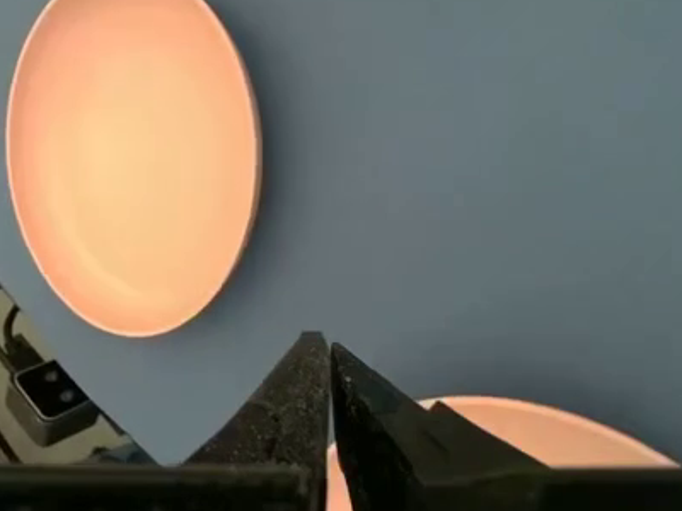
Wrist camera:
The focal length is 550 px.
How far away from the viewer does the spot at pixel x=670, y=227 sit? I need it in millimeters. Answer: It's roughly 197 mm from the lens.
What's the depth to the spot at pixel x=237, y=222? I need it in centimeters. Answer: The camera is 26.2 cm from the spot at pixel x=237, y=222.
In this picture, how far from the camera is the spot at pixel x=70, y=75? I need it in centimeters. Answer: Its depth is about 30.6 cm.
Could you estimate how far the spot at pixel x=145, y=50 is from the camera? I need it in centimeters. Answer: Depth: 28.2 cm.
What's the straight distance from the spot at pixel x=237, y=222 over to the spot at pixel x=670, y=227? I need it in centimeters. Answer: Roughly 17.0 cm.
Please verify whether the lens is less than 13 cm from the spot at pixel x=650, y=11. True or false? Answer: false
